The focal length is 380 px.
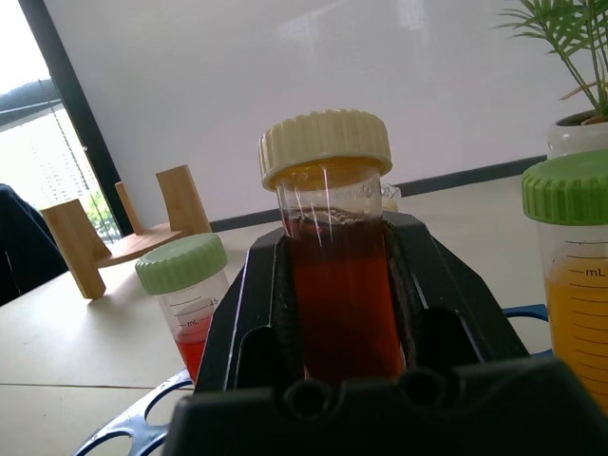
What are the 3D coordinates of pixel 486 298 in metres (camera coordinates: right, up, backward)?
(0.035, -0.013, -0.070)

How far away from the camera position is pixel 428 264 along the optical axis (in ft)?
0.243

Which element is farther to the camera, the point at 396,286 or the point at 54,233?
the point at 54,233

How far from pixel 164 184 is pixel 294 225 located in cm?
50.4

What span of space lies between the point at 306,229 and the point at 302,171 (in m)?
0.013

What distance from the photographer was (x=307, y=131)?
0.079 meters

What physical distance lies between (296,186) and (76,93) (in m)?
1.009

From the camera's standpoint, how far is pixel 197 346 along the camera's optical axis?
151 millimetres

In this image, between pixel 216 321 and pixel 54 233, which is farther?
pixel 54 233

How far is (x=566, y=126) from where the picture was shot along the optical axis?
0.335m

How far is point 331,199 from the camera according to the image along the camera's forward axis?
8.5 centimetres

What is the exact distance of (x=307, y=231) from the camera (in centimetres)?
8.7

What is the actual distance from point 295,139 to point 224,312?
0.038m

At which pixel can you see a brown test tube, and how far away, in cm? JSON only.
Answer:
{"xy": [341, 286], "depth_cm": 8.6}

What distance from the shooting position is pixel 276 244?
89mm

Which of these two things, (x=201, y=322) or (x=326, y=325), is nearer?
(x=326, y=325)

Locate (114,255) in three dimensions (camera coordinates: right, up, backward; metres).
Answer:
(-0.266, -0.040, -0.535)

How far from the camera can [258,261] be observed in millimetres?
82
